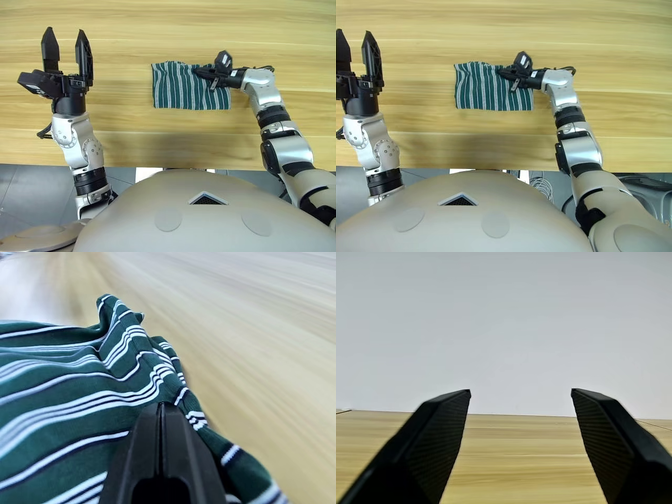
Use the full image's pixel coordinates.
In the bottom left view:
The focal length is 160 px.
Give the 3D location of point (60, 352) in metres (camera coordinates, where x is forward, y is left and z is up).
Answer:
(0.151, 0.102, 0.033)

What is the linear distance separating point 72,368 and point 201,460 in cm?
12.4

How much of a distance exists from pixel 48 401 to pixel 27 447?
0.103 ft

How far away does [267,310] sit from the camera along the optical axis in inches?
7.79

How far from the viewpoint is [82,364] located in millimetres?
136

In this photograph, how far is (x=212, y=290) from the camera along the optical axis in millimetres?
253

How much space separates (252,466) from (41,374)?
15.0cm

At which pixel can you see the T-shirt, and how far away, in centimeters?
[63, 394], 11.4 centimeters

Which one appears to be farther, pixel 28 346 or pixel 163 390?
pixel 28 346

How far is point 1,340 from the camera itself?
0.16m

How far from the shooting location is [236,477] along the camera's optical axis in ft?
0.24

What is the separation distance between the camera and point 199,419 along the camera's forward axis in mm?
100

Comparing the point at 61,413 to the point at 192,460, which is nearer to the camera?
the point at 192,460

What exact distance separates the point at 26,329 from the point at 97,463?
0.15 metres

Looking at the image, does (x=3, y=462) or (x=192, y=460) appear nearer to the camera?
(x=192, y=460)

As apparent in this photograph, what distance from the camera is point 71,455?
0.301 feet

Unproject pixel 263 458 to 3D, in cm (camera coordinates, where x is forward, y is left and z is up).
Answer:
(9.4, -5.7, -4.2)

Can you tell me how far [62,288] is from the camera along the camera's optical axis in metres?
0.31
